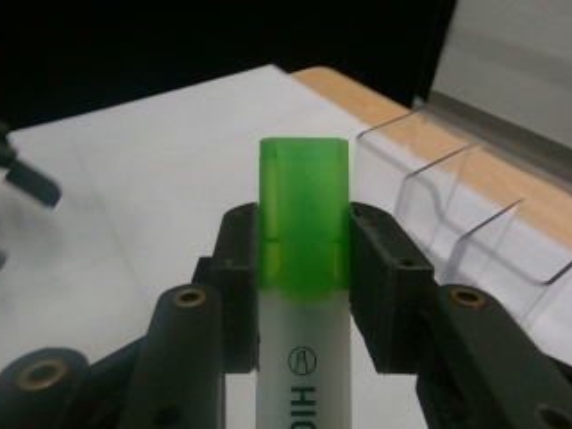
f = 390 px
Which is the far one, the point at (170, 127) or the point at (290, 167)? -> It's the point at (170, 127).
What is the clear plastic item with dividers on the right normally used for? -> sorting and holding small items
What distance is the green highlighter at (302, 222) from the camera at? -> 9.4 centimetres from the camera.
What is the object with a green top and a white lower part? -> a highlighter pen
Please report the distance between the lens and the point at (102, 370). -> 6.0 centimetres, roughly.
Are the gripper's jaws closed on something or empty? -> closed on something
